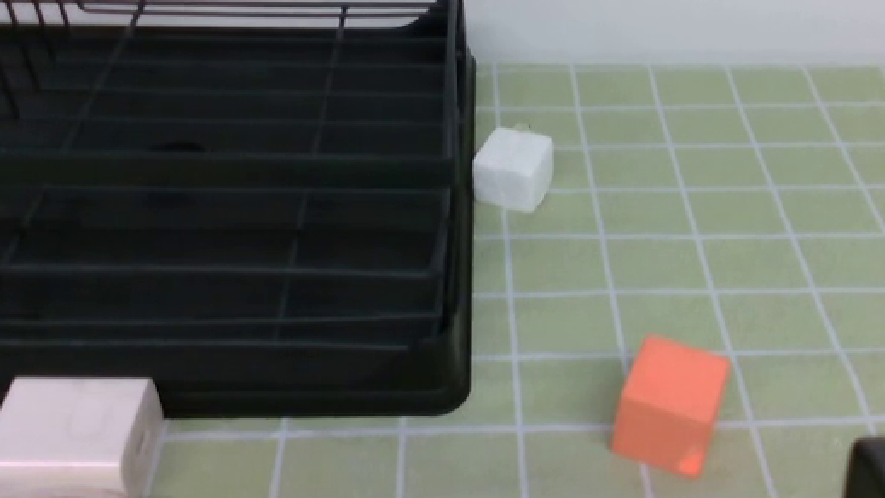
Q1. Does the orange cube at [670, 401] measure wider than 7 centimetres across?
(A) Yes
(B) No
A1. B

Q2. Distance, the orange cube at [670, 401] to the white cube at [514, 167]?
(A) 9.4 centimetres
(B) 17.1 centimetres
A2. B

